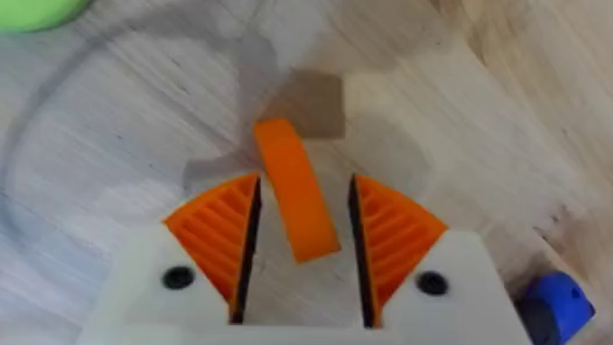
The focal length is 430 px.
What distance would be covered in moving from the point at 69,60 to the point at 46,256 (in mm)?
114

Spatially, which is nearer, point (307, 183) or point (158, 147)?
point (307, 183)

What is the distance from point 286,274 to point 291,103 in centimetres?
11.2

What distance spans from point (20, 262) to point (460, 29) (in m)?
0.286

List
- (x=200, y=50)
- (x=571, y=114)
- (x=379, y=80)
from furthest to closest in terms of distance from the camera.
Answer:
1. (x=571, y=114)
2. (x=379, y=80)
3. (x=200, y=50)

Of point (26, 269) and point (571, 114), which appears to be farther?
point (571, 114)

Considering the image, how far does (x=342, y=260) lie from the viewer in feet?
0.933

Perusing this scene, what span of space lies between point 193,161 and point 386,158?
117mm

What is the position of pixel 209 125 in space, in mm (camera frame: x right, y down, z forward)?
(-54, -26, 238)

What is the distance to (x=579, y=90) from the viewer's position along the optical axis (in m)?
0.281

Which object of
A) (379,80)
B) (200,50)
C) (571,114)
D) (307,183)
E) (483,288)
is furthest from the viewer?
(571,114)

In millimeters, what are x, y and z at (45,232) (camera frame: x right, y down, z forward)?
(-148, 34, 237)

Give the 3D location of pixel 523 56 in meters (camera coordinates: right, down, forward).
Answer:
(0.132, -0.071, 0.265)

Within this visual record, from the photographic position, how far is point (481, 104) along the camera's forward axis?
10.59 inches

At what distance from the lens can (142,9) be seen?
212mm

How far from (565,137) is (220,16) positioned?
0.235m

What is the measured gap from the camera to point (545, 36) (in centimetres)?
26.3

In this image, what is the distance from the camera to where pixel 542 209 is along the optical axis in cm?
30.6

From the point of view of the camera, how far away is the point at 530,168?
29.3cm

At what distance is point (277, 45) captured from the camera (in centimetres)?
23.1

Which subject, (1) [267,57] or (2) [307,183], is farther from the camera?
(1) [267,57]

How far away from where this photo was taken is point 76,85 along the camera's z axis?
0.216 metres

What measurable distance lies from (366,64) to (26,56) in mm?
177
